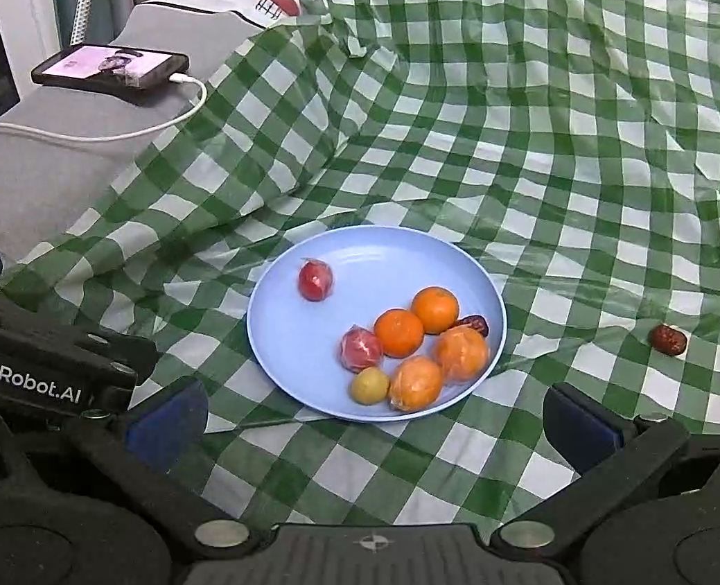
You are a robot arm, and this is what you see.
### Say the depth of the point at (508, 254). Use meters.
0.472

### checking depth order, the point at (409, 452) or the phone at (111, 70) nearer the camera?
point at (409, 452)

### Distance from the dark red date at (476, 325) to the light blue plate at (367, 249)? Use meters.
0.128

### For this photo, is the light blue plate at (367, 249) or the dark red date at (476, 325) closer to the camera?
dark red date

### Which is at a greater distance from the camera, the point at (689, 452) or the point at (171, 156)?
point at (171, 156)

